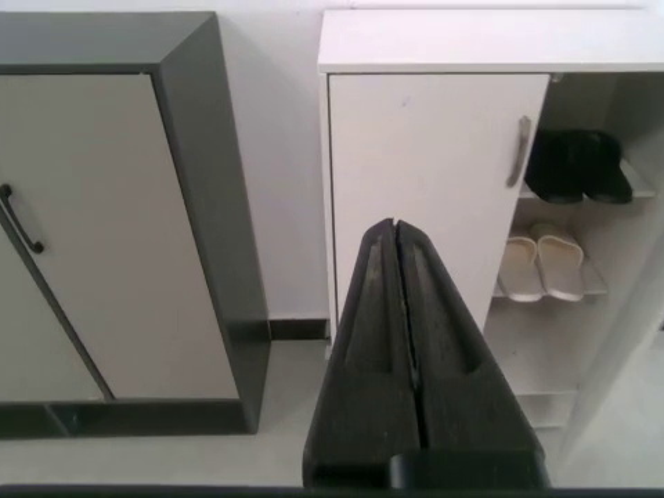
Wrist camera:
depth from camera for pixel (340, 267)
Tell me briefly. Roughly 62.1 cm from the viewpoint.
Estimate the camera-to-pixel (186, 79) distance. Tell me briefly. It's about 54.2 cm away.
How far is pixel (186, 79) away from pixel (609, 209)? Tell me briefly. About 67.9 cm apart.
